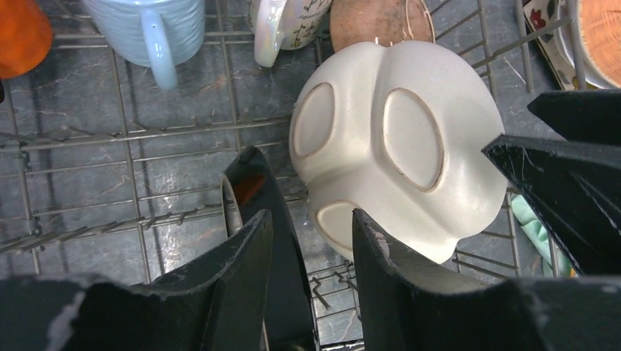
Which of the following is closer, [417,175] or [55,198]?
[417,175]

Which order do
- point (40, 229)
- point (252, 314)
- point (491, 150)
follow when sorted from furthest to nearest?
point (40, 229)
point (491, 150)
point (252, 314)

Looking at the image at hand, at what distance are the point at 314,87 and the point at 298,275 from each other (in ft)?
0.550

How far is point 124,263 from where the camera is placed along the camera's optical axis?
34.3cm

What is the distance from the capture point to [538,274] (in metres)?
0.520

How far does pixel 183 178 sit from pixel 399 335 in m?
0.341

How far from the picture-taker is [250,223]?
0.121m

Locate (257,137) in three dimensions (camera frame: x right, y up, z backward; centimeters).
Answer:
(-7.1, 4.7, -38.5)

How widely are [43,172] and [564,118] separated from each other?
0.443 metres

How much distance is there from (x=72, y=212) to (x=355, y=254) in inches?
13.23

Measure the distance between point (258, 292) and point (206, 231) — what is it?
0.931 feet

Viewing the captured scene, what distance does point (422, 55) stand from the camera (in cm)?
22.7

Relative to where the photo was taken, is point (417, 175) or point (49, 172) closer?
point (417, 175)

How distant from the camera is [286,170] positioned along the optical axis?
395 mm

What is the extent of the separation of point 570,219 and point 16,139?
448mm

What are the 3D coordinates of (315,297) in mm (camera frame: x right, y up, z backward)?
(0, -157, -407)

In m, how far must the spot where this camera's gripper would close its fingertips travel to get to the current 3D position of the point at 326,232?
0.163

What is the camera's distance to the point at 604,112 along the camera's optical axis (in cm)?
16.8

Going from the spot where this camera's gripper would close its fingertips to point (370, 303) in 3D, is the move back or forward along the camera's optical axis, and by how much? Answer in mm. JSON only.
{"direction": "back", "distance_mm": 51}

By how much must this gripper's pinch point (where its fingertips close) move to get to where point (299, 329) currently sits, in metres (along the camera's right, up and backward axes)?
(-0.007, -0.065, -0.023)

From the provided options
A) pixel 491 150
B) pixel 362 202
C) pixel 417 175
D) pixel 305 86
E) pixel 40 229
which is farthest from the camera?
pixel 40 229

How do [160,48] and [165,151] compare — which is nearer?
[160,48]

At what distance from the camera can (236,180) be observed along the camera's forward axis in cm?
20.9

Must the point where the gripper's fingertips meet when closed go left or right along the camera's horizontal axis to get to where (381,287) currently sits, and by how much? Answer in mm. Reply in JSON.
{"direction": "right", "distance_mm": 19}

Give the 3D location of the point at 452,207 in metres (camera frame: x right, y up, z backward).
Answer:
(0.096, -0.022, -0.220)

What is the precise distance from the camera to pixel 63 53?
12.84 inches

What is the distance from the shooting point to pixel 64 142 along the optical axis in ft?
1.065
